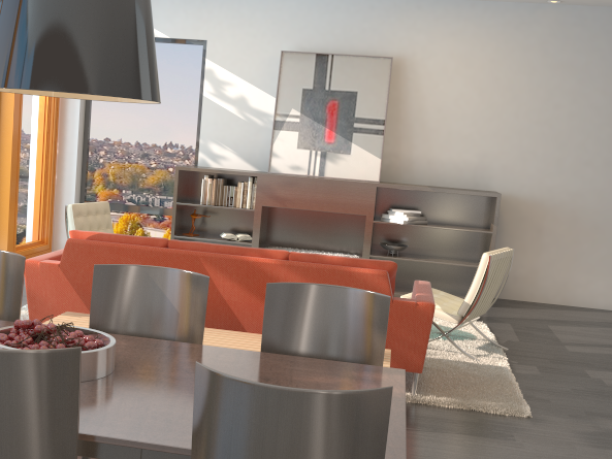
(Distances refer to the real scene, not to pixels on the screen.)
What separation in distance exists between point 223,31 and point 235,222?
214cm

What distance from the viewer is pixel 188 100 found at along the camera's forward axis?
10482 millimetres

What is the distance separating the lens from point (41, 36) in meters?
2.61

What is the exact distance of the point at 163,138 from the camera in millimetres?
10547

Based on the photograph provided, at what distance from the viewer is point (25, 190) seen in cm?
986

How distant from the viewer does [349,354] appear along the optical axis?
141 inches

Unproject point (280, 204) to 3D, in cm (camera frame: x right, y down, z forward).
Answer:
(-28, -26, 970)

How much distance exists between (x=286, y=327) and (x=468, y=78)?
7.02 meters

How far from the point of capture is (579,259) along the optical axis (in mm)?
10116

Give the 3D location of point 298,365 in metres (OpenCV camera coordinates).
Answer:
(-0.03, 0.49, 3.32)

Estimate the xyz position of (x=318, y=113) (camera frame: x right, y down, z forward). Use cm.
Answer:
(13, -125, 1002)

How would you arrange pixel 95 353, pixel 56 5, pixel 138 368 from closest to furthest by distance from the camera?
pixel 56 5 < pixel 95 353 < pixel 138 368

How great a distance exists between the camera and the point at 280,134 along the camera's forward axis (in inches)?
395

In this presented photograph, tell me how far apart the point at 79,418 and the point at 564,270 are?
839 centimetres

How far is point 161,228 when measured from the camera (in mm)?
10639

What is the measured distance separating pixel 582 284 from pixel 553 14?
9.38 feet

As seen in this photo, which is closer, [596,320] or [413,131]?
[596,320]

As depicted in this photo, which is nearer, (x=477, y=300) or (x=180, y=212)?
(x=477, y=300)

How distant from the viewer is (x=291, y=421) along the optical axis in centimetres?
205

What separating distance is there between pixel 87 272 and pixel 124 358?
263 cm

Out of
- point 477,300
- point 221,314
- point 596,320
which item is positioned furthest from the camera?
point 596,320

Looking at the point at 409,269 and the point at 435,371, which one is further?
the point at 409,269

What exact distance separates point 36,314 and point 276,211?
4230mm
